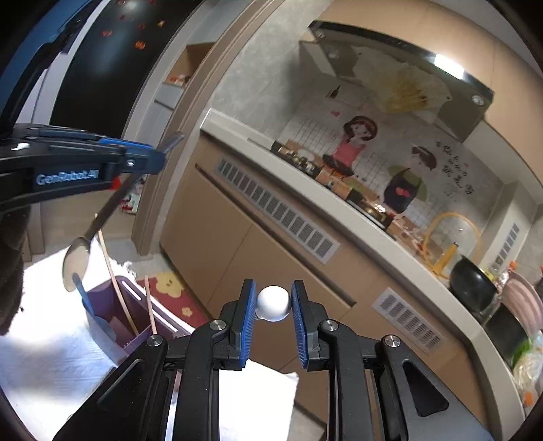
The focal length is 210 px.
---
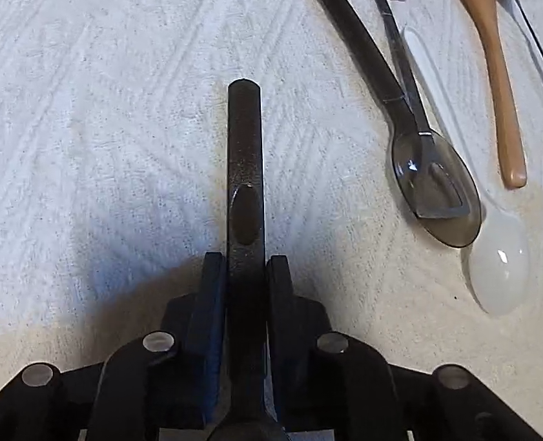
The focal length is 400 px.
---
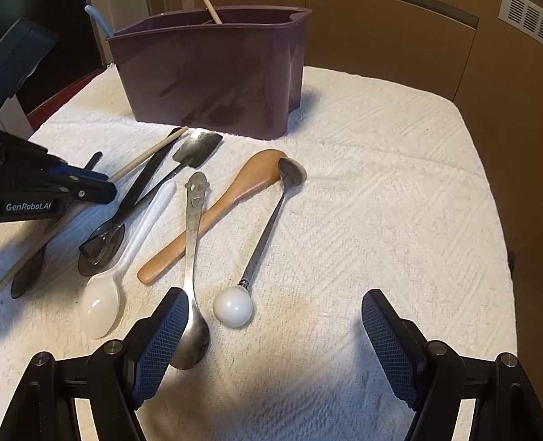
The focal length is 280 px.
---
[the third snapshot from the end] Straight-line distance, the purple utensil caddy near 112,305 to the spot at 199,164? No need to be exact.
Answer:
793 mm
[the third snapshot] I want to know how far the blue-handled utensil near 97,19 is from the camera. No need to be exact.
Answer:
170 mm
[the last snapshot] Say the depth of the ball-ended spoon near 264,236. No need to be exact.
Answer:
172 mm
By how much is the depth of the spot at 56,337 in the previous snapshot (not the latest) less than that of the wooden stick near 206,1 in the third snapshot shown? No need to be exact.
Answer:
91 mm
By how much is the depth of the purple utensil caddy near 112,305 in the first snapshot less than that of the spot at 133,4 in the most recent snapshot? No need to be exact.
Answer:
958 mm
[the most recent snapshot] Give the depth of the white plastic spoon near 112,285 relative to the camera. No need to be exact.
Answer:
156 mm
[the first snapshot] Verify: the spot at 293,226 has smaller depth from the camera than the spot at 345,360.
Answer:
no
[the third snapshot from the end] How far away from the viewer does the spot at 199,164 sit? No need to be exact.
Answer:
908 mm
